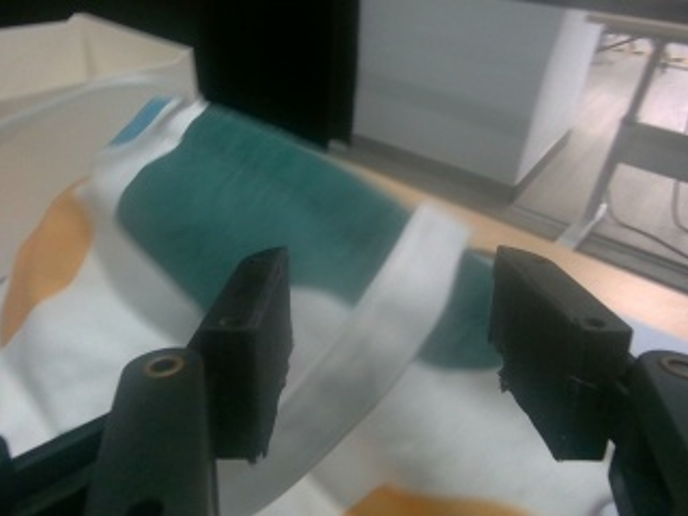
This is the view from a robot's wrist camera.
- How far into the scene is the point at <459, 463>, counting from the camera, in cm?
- 26.2cm
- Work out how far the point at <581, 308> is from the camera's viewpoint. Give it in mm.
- 76mm
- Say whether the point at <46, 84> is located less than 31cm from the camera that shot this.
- no
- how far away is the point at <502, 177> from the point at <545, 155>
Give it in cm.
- 36.0cm
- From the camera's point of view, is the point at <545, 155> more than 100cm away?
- yes
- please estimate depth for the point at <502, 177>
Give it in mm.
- 1780mm
